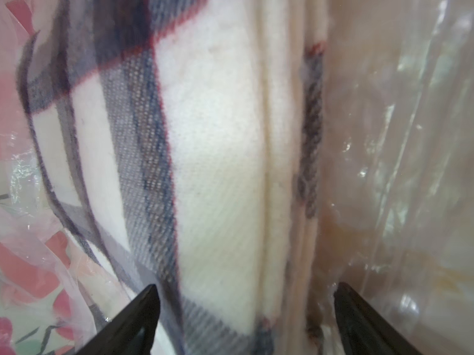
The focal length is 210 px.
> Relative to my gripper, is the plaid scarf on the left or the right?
Left
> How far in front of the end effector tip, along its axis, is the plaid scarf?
0.8 centimeters
